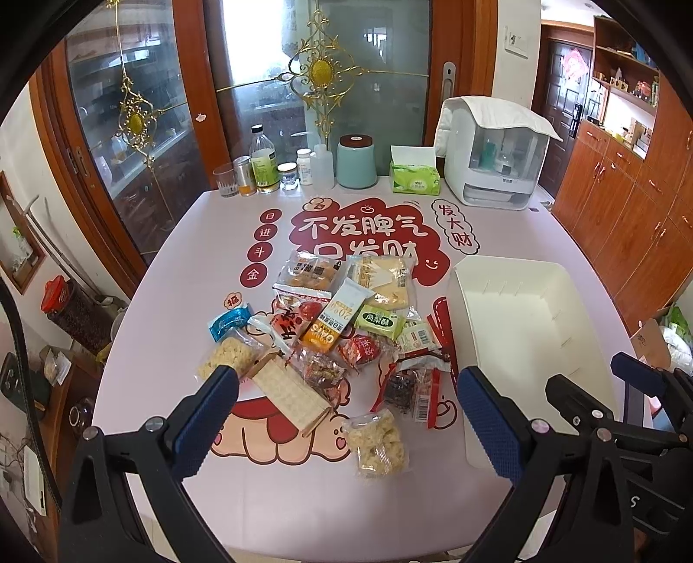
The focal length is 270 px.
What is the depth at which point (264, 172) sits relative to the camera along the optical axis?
0.650 m

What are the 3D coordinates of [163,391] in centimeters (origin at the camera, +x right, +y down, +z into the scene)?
(-29.5, 15.9, 33.9)

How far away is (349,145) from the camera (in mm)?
602

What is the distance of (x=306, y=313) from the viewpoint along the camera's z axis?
37.1 centimetres

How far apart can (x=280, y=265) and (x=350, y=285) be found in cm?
17.4

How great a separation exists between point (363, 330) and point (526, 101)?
83.8 cm

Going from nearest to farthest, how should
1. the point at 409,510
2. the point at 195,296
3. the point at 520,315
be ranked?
1. the point at 409,510
2. the point at 520,315
3. the point at 195,296

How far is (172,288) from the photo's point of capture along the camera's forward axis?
0.481 meters

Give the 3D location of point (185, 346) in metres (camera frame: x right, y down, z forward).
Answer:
(-0.276, 0.090, 0.395)

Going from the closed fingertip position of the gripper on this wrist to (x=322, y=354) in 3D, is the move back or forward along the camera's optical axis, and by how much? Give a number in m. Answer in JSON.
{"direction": "forward", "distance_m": 0.224}

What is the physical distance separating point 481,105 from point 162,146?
0.960m

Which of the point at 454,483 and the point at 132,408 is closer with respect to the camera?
the point at 454,483

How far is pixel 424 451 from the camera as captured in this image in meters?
0.288

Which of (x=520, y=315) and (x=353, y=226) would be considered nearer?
(x=520, y=315)

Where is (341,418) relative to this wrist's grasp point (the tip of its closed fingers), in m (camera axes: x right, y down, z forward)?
(-0.005, 0.129, 0.194)

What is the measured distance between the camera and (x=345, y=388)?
351 mm

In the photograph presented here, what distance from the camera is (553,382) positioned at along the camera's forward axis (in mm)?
113

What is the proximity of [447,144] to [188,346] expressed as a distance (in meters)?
0.776

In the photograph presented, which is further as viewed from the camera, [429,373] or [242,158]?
[242,158]

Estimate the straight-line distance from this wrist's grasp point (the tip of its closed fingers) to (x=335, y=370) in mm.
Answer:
220

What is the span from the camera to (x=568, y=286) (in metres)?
0.353

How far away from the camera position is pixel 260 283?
1.571ft

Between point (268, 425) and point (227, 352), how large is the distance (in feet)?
0.396

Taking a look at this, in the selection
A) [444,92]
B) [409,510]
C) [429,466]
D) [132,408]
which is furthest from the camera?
[444,92]

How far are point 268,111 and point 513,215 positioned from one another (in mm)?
750

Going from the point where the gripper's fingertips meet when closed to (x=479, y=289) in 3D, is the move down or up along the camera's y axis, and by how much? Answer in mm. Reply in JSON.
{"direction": "up", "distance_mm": 42}

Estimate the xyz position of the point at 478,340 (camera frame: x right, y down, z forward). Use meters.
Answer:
(0.214, 0.074, 0.385)
